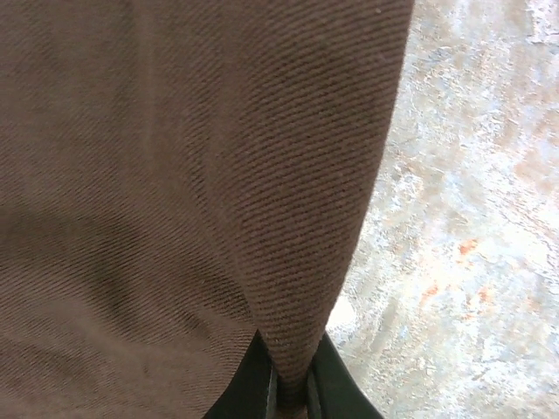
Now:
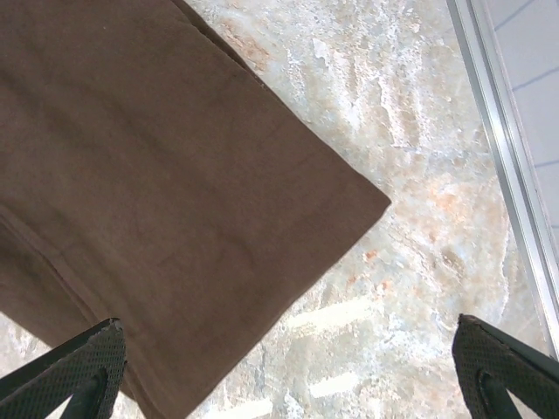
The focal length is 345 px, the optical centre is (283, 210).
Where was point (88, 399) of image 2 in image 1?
on the gripper
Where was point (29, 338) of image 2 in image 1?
out of view
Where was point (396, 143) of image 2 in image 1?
[538, 35]
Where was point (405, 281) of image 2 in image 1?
[517, 288]
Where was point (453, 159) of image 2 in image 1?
out of view
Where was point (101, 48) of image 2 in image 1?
out of view
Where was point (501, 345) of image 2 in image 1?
on the gripper
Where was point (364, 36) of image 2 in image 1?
out of view
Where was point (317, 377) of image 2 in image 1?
out of view
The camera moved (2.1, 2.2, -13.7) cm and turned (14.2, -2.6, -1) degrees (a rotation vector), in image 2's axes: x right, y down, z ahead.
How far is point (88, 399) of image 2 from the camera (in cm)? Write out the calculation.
Same point in image 1: it moves with the camera, so can't triangulate
Depth ≈ 8.1 cm
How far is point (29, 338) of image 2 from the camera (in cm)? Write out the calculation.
Same point in image 1: out of view, so can't triangulate
Depth ≈ 26.5 cm
